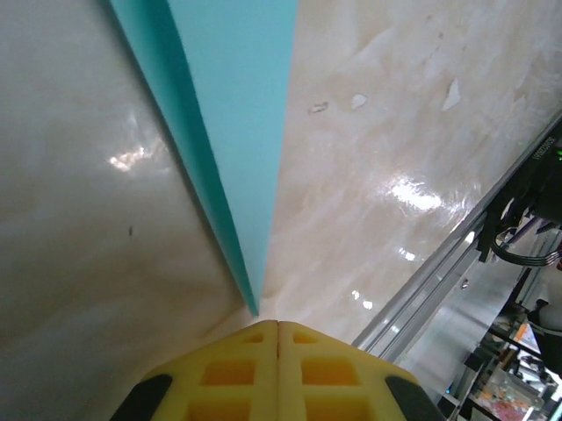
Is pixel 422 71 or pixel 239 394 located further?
pixel 422 71

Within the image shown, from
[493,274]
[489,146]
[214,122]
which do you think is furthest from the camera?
[493,274]

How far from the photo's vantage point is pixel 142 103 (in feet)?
0.177

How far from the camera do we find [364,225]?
0.411ft

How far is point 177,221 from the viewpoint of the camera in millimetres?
68

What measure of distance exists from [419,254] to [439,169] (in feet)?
0.169

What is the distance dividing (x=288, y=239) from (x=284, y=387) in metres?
0.042

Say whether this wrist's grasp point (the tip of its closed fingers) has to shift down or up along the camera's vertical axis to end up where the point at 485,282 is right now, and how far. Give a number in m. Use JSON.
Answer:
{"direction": "down", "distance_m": 0.048}

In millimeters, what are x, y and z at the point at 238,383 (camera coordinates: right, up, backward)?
(-8, -36, -73)

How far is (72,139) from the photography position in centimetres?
4.9

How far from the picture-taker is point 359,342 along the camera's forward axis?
0.579 feet

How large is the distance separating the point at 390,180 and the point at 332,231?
0.107 ft

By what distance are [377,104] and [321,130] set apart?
2.4 centimetres

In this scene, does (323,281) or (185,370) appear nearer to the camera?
(185,370)

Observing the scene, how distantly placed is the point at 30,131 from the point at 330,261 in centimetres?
9.3

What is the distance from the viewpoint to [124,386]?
75 mm

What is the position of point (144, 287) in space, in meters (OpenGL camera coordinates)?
(-0.026, -0.015, -0.069)

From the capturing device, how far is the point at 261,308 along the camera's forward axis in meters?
0.100

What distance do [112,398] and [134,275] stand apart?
3.1cm

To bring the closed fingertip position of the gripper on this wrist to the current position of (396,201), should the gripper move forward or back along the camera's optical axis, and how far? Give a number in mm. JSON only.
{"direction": "forward", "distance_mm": 43}

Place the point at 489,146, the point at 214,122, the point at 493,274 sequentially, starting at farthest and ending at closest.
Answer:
the point at 493,274
the point at 489,146
the point at 214,122

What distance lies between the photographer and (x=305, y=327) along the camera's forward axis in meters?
0.086

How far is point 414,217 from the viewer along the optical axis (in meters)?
0.158

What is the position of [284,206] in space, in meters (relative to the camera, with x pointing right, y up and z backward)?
(0.002, 0.002, -0.089)

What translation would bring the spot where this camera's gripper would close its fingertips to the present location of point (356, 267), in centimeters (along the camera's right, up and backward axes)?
(3.1, 1.3, -4.1)

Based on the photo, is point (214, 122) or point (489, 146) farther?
point (489, 146)

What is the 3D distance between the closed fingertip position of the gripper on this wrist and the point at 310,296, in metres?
0.028
